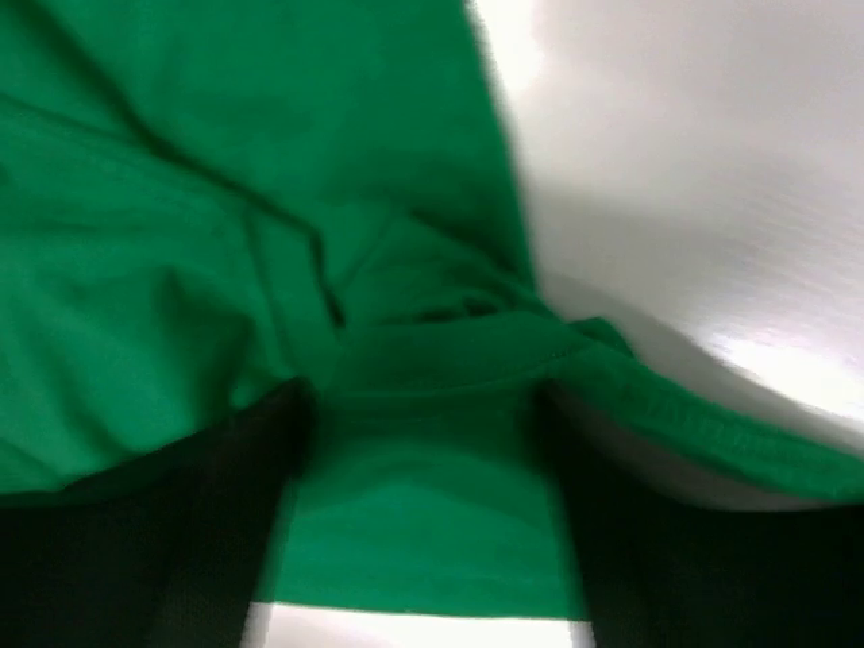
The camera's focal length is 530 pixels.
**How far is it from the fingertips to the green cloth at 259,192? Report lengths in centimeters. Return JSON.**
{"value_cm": 7.6}

